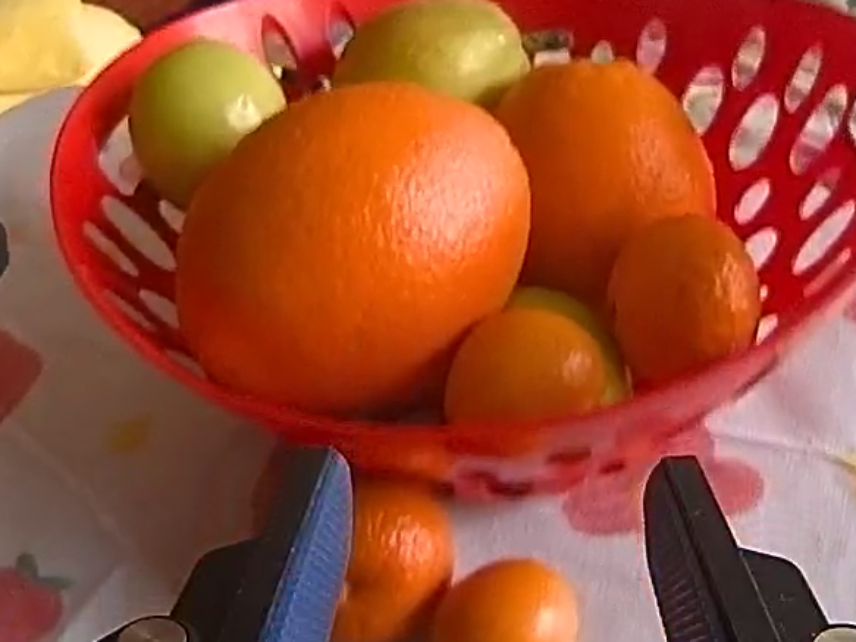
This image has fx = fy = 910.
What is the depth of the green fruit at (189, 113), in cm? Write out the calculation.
True size ~ 4.6 cm
Endpoints: (140, 165), (248, 53)
Apparent size = sqrt((248 - 140)**2 + (165 - 53)**2) = 156 px
Depth = focal length * true size / apparent size = 910 * 4.6 / 156 = 26.8 cm
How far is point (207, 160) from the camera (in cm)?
24.7
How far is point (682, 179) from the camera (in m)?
0.263
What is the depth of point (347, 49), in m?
0.298
